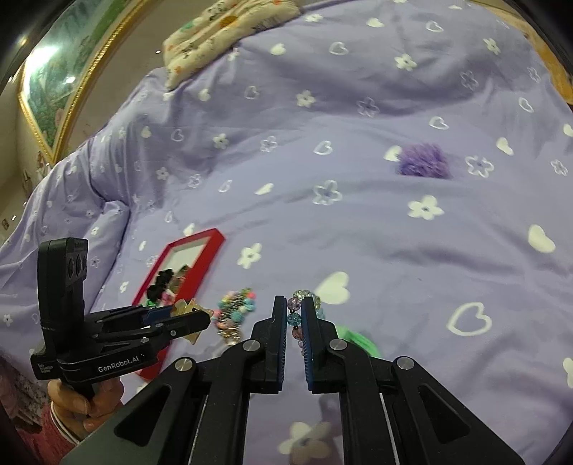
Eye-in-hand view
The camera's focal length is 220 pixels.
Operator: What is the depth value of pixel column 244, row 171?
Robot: 48.7 centimeters
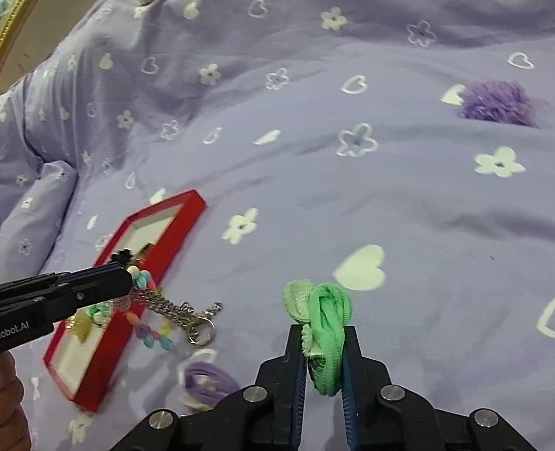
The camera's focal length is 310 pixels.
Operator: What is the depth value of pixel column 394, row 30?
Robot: 37.4 centimeters
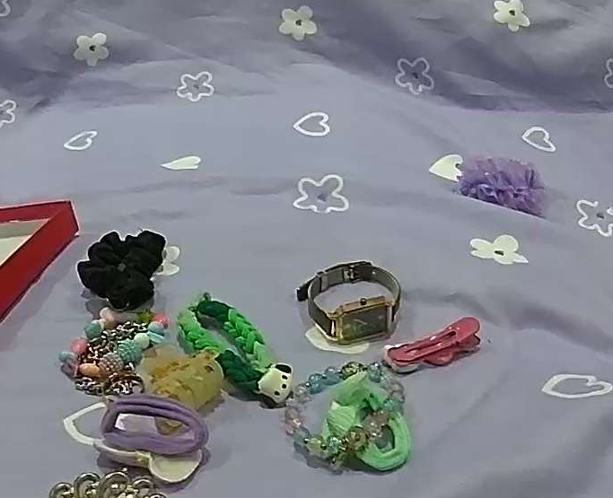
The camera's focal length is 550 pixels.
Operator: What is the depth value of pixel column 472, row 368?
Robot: 28.2 centimeters
